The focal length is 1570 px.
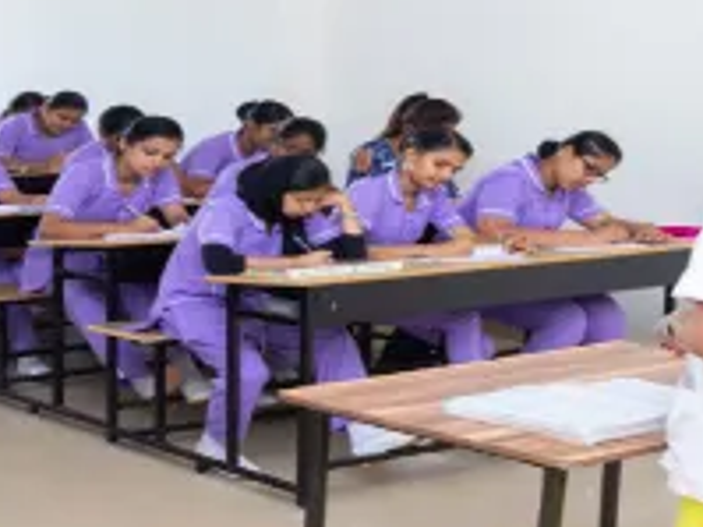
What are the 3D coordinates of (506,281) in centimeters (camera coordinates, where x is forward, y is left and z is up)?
(479, -44, -5)

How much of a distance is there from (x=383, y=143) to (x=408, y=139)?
0.77m

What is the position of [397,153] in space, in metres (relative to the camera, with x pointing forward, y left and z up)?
(5.74, -0.15, 0.39)

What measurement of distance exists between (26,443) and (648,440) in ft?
8.55

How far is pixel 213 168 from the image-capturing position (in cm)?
718

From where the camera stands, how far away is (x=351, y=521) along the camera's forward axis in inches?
164

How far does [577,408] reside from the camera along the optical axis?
280 centimetres

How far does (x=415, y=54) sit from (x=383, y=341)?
1895 mm

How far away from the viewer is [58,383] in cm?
522

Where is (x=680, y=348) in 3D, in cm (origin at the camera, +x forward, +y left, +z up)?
(251, -48, -12)

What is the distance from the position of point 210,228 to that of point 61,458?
2.74ft

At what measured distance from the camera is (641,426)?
271cm

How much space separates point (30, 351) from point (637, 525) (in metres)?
2.31

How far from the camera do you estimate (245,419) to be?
4.62 m

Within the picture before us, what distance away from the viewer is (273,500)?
171 inches

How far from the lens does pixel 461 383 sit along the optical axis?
9.79ft

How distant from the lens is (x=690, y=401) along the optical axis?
8.63 feet
